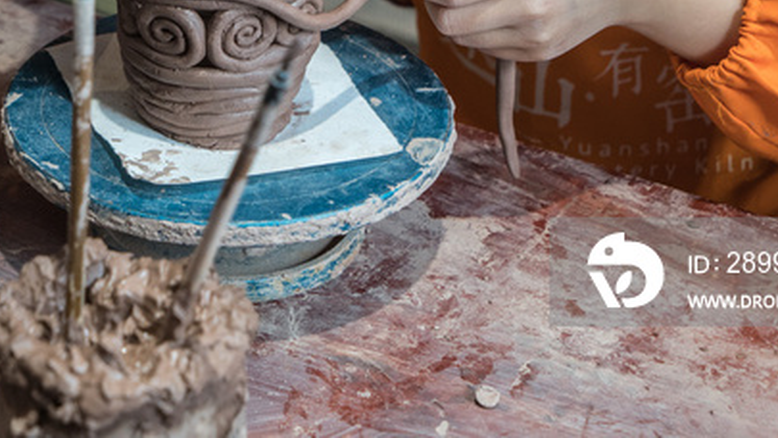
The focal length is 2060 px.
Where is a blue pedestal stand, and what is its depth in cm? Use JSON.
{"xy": [273, 204], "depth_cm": 72.9}
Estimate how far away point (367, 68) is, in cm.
81.8
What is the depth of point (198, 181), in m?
0.739
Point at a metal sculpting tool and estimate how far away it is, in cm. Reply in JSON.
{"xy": [77, 120], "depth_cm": 59.6}
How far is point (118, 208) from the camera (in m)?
0.723
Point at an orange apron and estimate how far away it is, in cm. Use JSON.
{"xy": [617, 62], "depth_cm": 91.0}
